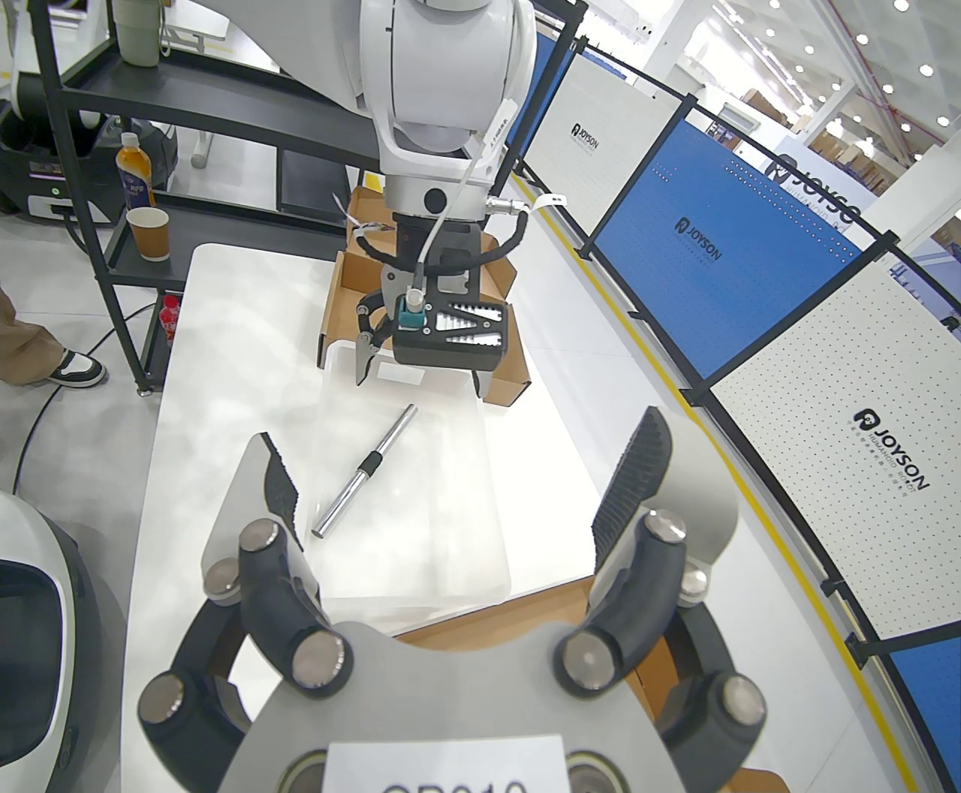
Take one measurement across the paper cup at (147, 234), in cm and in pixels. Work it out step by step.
Actual size ≈ 10.4 cm
Edges: (147, 207), (148, 260)
Size in the image = √((148 − 147)² + (260 − 207)²) = 53 px
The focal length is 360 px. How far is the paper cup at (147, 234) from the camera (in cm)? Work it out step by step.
Depth = focal length × actual size / size in the image = 360 × 10.4 / 53 = 70.6 cm
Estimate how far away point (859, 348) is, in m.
1.361
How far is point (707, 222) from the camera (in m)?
1.831
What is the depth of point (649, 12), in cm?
322.5
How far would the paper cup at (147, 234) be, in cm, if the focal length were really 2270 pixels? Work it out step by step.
Depth = focal length × actual size / size in the image = 2270 × 10.4 / 53 = 445.4 cm
